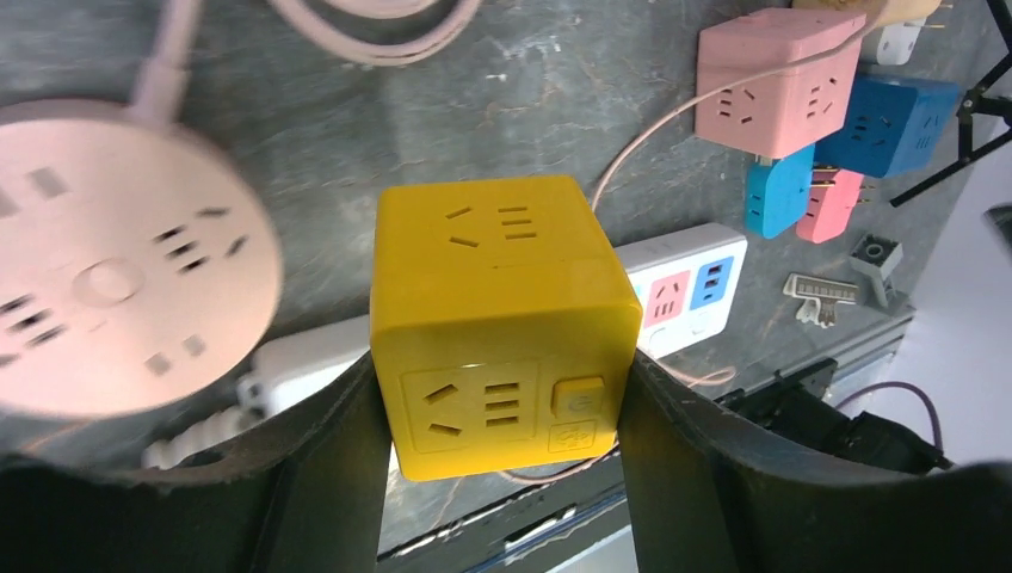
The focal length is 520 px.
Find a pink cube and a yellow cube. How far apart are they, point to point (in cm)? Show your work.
Pink cube: at (771, 116), depth ≈ 25.9 cm
Yellow cube: at (507, 313), depth ≈ 10.4 cm
Difference across the image ≈ 16.0 cm
Depth difference = 25.9 − 10.4 = 15.5 cm
Total distance = √(difference across the image² + depth difference²) = √(16.0² + 15.5²) = 22.3 cm
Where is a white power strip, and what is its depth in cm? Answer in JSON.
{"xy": [300, 361], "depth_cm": 21.2}
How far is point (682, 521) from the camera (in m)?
0.091
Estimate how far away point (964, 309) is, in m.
0.659
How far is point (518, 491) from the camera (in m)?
0.384
